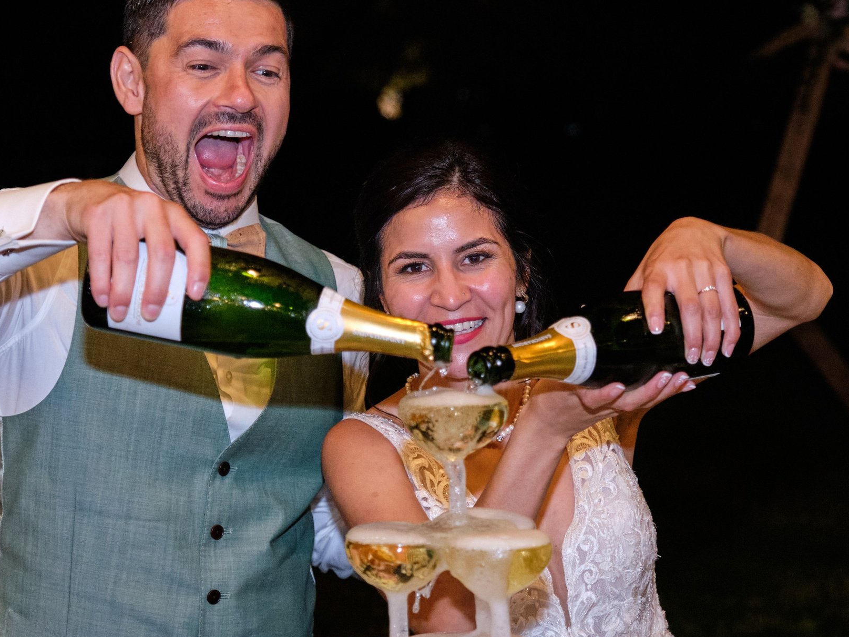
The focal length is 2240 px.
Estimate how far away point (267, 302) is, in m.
1.875
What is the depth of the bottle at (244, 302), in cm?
191.9
